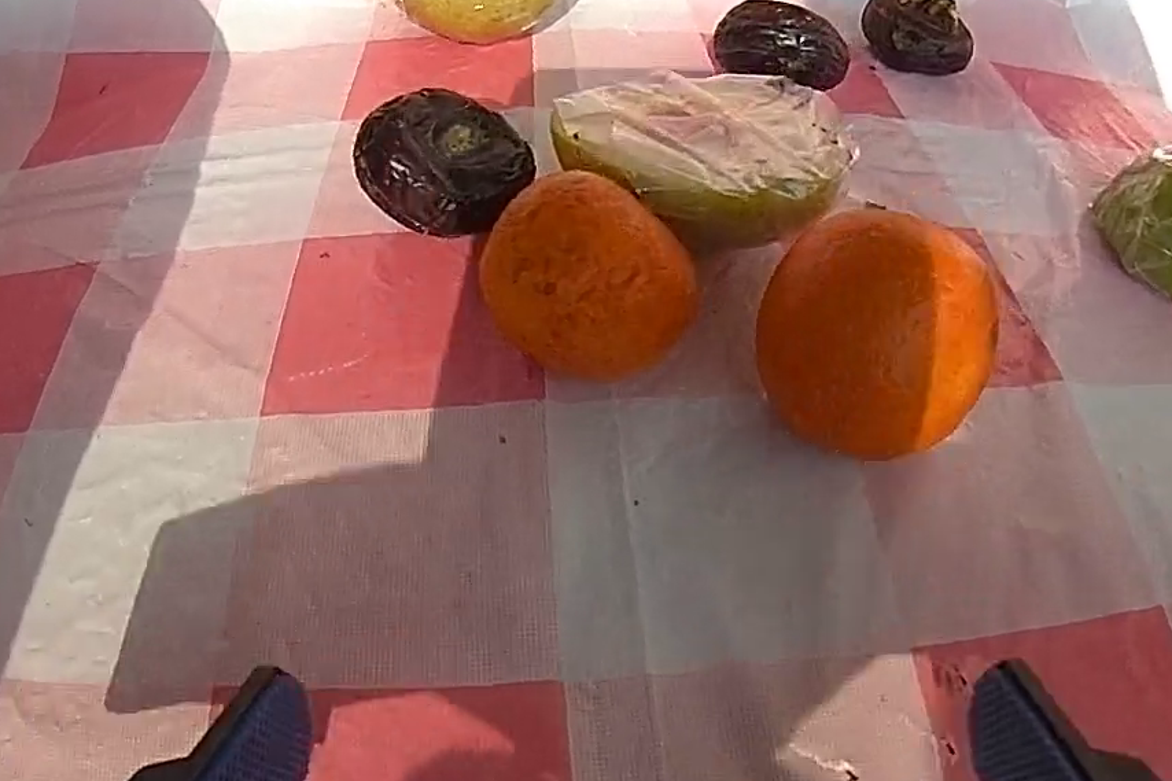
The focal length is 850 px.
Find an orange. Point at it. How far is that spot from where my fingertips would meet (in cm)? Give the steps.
Where the fingertips would meet: at (641, 665), depth ~ 13.1 cm
Orange: at (879, 310), depth ~ 12.9 cm
Forward = object depth - fingertip depth = 12.9 - 13.1 = -0.2 cm
Right of the fingertips ~ 3.7 cm
Down from the fingertips ~ -5.6 cm
Straight-line distance = sqrt(forward**2 + right**2 + down**2) = sqrt((-0.2)**2 + 3.7**2 + (-5.6)**2) = 6.7 cm
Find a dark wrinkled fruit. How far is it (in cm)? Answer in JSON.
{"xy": [443, 162], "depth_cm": 17.4}
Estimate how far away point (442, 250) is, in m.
0.185
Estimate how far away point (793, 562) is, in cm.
14.1
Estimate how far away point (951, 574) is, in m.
0.142
